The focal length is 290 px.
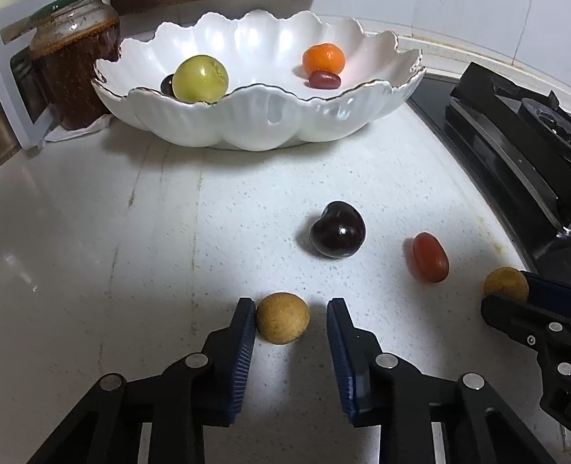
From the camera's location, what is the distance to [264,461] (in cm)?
9.0

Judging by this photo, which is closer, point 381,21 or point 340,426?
point 340,426

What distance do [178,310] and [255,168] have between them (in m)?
0.109

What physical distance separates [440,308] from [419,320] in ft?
0.048

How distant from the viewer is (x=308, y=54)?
25.8 centimetres

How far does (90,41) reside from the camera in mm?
180

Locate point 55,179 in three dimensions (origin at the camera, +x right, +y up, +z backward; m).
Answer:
(-0.201, 0.046, -0.194)

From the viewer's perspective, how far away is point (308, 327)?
129mm

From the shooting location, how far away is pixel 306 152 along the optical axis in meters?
0.210

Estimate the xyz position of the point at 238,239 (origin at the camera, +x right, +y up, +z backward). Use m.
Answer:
(-0.026, -0.004, -0.159)

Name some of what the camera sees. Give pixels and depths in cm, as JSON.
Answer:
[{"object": "white bowl", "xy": [256, 118], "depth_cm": 14.2}]

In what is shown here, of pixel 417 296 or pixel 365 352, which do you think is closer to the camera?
pixel 365 352

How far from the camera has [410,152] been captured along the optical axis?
0.216 meters

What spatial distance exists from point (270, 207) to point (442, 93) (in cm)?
29.1

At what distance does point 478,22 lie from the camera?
313 mm

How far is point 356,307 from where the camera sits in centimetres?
13.5

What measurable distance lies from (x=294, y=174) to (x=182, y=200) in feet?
0.247

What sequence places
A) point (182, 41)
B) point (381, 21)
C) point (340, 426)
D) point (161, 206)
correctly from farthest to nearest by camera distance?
point (381, 21) > point (182, 41) > point (161, 206) > point (340, 426)
